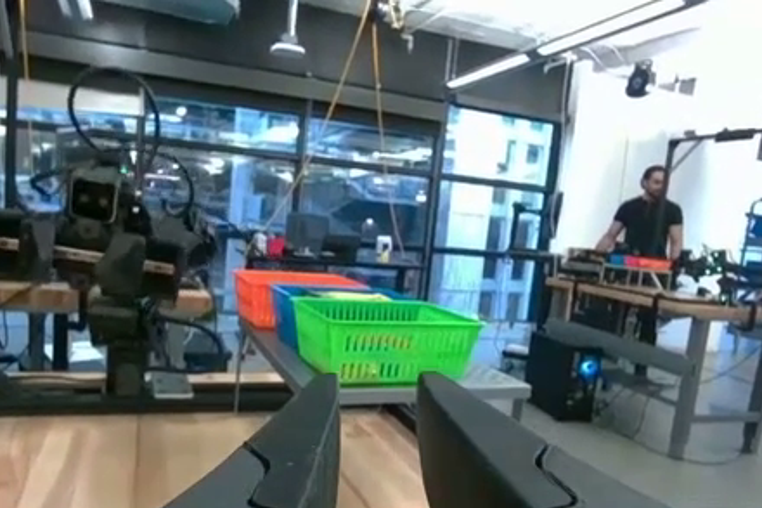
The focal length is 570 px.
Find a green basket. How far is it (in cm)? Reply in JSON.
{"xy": [371, 340], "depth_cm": 46.6}
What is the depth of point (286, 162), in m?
4.362
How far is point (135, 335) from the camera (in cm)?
71.7
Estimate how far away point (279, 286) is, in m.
0.618
